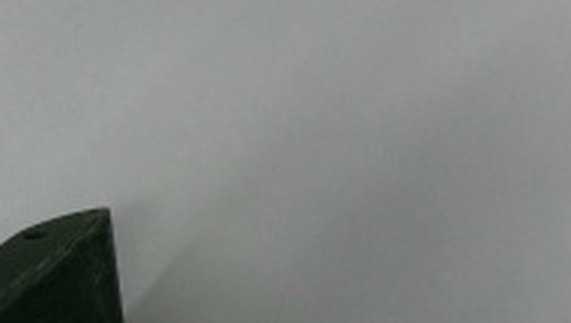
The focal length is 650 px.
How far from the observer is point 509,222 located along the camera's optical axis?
101mm

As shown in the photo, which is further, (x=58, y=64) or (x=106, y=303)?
(x=58, y=64)

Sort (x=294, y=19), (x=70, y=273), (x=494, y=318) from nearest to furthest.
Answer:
(x=70, y=273) → (x=494, y=318) → (x=294, y=19)

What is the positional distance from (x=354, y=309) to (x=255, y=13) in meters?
0.06

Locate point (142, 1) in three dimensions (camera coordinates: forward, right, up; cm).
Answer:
(12.8, -2.6, 3.0)

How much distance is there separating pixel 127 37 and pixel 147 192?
0.03 m

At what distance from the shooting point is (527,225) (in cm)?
10.1

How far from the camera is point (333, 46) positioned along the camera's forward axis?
0.391 ft

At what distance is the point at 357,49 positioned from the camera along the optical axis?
4.66 inches

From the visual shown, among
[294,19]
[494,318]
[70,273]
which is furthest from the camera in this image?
[294,19]

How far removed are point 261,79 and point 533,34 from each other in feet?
0.17

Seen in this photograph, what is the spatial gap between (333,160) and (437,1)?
0.125ft

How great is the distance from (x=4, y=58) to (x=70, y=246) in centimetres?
6.4

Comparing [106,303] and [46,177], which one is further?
[46,177]

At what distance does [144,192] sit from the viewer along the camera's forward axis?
0.364ft

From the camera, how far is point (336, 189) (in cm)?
10.7

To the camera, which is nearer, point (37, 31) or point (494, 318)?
point (494, 318)

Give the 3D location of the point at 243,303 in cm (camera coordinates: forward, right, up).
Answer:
(10.1, -0.6, -2.2)

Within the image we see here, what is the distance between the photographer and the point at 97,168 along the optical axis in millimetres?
114

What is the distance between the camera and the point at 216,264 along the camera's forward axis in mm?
104

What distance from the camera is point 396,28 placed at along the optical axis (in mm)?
119

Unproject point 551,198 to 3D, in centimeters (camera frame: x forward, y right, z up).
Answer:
(10.2, 4.4, -0.6)
